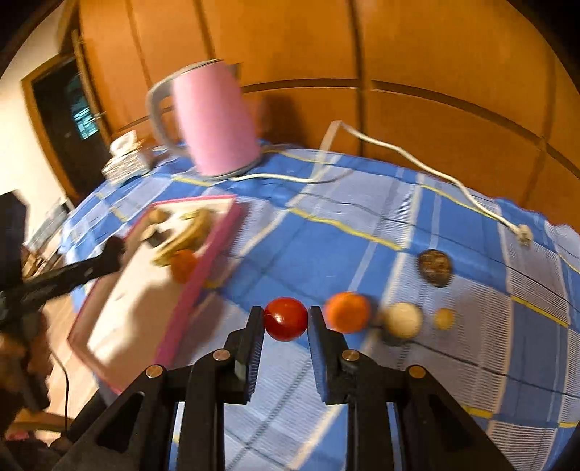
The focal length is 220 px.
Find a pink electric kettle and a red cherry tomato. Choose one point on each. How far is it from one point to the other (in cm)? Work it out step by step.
Pink electric kettle: at (214, 118), depth: about 32.6 cm
Red cherry tomato: at (285, 314), depth: about 12.0 cm
Difference in the image plane: about 29.7 cm
Depth difference = 32.6 - 12.0 = 20.6 cm
Straight-line distance = sqrt(difference in the image plane^2 + depth difference^2) = sqrt(29.7^2 + 20.6^2) = 36.1 cm
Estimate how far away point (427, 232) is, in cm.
25.6
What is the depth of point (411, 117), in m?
0.31
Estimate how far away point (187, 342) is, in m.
0.20
